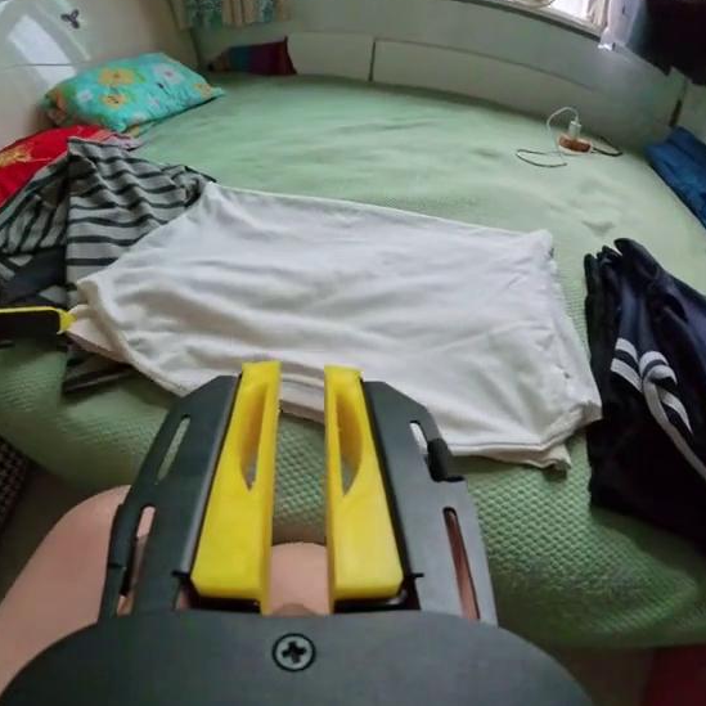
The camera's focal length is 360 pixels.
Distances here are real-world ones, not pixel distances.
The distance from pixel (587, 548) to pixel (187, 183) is 67.8 centimetres.
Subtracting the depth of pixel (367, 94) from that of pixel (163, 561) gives -104.4 centimetres.
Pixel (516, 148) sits 82.7 centimetres from the camera.
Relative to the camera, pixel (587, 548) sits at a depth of 24.1 centimetres.
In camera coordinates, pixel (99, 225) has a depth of 39.0 centimetres.
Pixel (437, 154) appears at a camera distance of 72.1 centimetres.
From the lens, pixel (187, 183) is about 49.5 centimetres away.
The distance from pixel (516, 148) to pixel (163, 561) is 107.6 centimetres.
